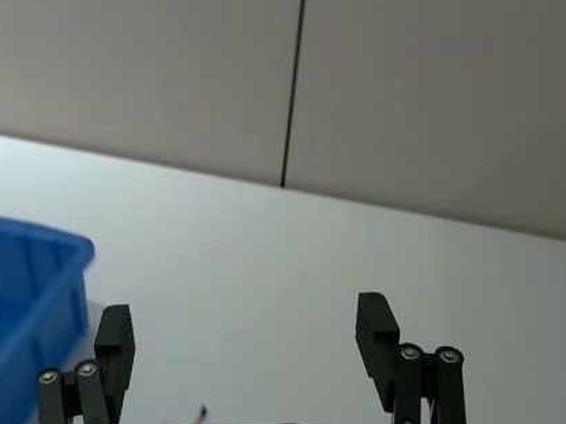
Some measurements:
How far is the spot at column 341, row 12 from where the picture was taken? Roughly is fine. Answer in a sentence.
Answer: The spot at column 341, row 12 sits 454 millimeters from the camera.
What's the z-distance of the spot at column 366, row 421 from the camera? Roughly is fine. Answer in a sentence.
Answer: From the lens, the spot at column 366, row 421 is about 349 millimeters away.
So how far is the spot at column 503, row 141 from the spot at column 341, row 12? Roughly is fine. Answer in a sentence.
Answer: A straight line from the spot at column 503, row 141 to the spot at column 341, row 12 would be 180 millimeters long.
